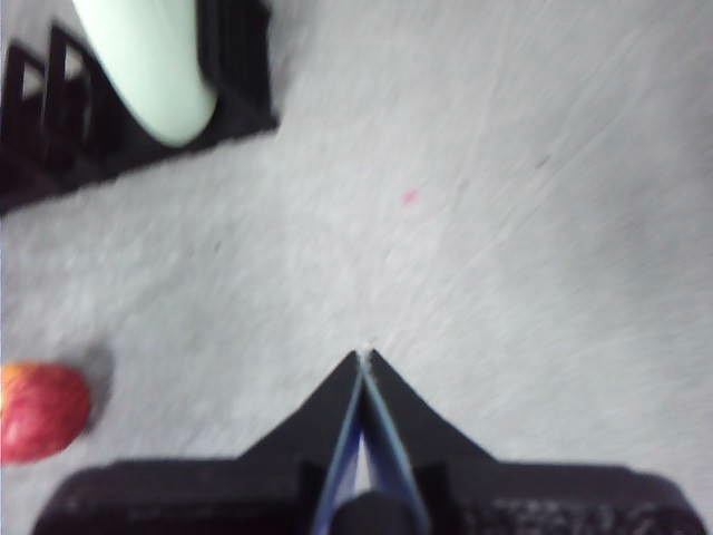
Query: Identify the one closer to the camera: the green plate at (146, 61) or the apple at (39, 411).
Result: It looks like the green plate is nearer.
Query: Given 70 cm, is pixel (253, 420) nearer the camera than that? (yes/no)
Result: Yes
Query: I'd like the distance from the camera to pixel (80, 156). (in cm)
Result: About 42.3 cm.
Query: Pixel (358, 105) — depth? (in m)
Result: Pixel (358, 105) sits about 0.383 m away.
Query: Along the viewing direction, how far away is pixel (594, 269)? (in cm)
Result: The camera is 30.1 cm from pixel (594, 269).
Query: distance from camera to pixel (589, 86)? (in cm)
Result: Its depth is about 32.4 cm.
